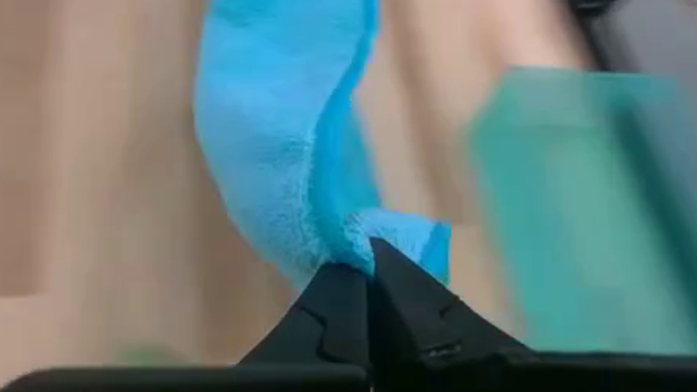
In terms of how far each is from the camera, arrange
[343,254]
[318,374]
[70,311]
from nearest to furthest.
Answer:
[318,374] → [343,254] → [70,311]

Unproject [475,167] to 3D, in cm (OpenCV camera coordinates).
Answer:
(10.1, -2.4, 41.7)

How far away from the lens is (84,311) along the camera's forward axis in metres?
0.271

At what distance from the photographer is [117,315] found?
0.907ft

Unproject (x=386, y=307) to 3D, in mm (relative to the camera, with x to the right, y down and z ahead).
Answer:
(6, 17, 79)

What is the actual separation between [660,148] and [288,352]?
0.496 meters

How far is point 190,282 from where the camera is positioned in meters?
0.298

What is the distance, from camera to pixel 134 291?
284mm

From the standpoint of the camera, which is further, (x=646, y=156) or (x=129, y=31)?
(x=646, y=156)

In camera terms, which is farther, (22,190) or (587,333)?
(587,333)

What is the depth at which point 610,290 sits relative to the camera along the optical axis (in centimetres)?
41.7

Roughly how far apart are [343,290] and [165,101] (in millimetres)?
297

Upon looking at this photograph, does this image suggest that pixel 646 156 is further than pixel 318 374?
Yes

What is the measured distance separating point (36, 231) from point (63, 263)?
2.5cm

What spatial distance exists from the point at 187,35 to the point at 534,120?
11.88 inches

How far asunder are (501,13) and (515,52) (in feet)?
0.157

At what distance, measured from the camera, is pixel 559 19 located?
0.540m

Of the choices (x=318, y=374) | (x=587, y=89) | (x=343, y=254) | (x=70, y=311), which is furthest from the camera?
(x=587, y=89)

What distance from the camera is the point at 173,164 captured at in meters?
0.322

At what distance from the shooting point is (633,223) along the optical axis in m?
0.455

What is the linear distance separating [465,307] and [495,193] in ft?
1.153

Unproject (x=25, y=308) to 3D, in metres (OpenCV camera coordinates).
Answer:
(-0.175, 0.061, 0.260)

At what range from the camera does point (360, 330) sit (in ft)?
0.221
